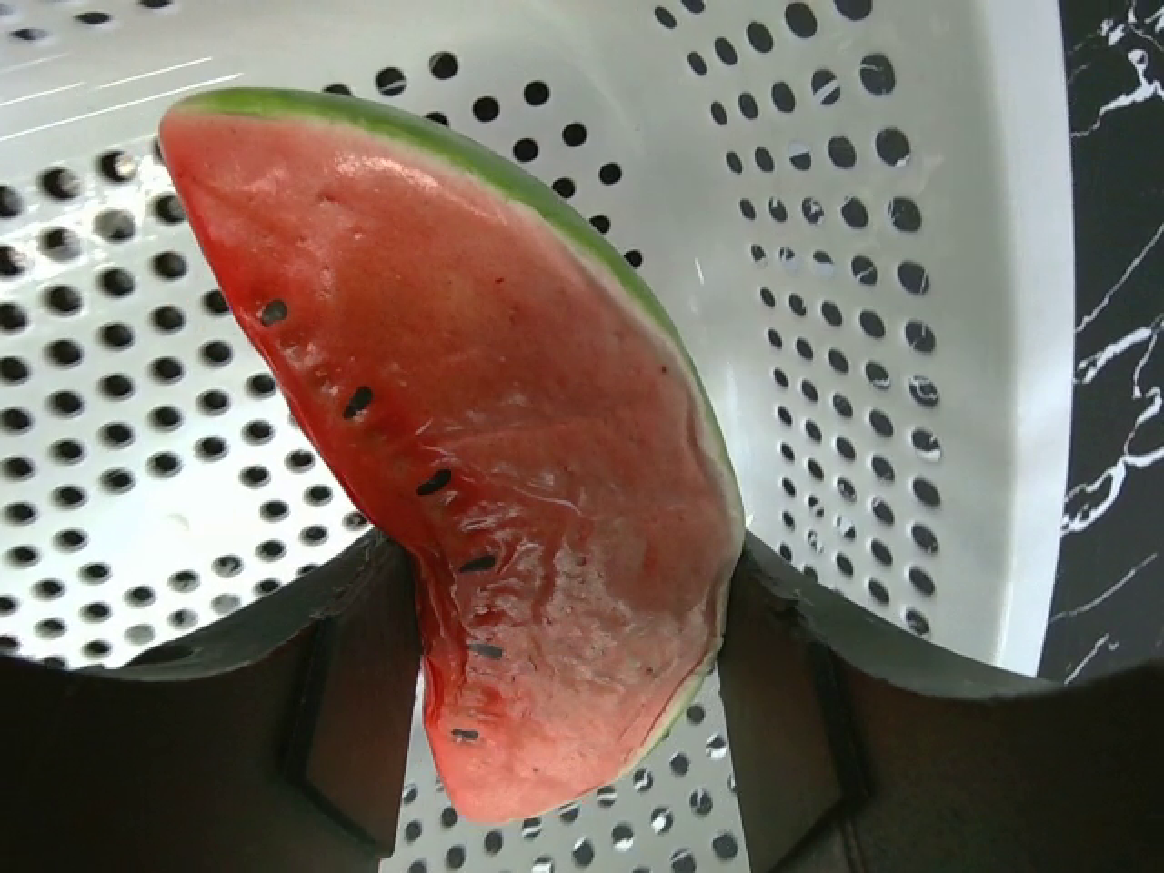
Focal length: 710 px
How wide is the watermelon slice, so I know how far to open the claw? No need to be exact. Say it as you would aloud. -> Two inches.
Measure the watermelon slice for me, longest side. No need to be exact. Say it as you would aloud. -> Five inches.
How far off is the watermelon slice from whoever took this picture? No need to be exact. Say it as you would aloud. -> Four inches.
